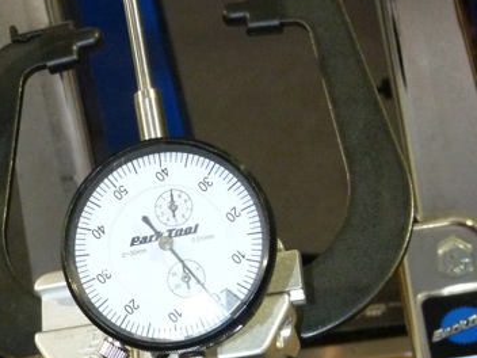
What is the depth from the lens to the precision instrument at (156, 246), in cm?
50.4
